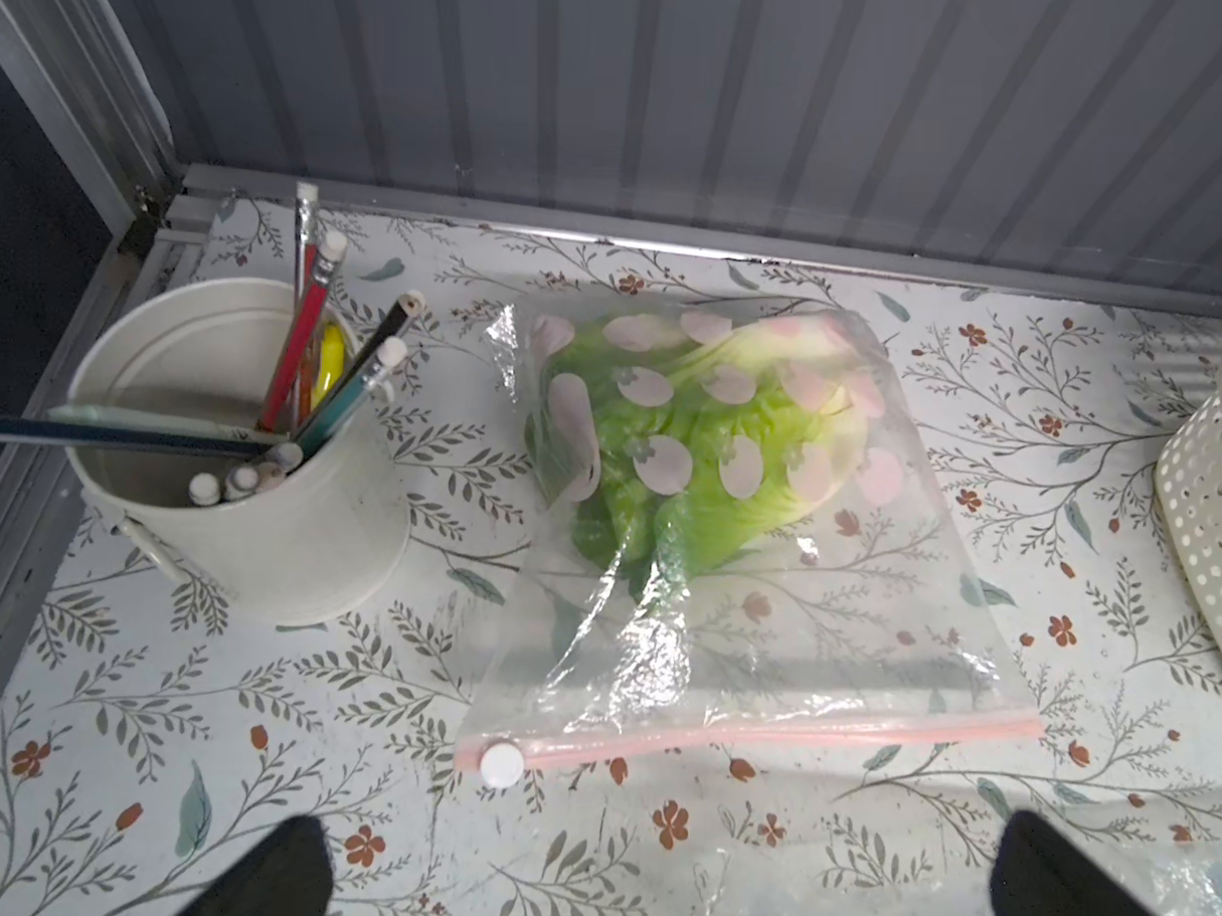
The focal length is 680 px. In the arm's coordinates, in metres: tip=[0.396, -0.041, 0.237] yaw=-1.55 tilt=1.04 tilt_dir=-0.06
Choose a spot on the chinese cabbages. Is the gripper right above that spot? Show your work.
Chinese cabbages: at (697, 448)
Where the gripper would land: (584, 898)
Offset right in the image ≈ 0.034 m
Offset up in the image ≈ 0.147 m
Image right, in the arm's axes = (cos(yaw), sin(yaw)) = (cos(-1.55), sin(-1.55)) = (0.021, -1.000)
Image up, in the arm's axes = (-sin(yaw), cos(yaw)) = (1.000, 0.021)
Move = offset right · image right + offset up · image up = 0.034 · (0.021, -1.000) + 0.147 · (1.000, 0.021) = (0.148, -0.031) m
Goal = tip + move = (0.396, -0.041) + (0.148, -0.031) = (0.544, -0.072) m
Distance to move = √(0.148² + (-0.031)²) = 0.151 m
Lined up (within 0.02 m)? 0.151 ≥ 0.02, so no
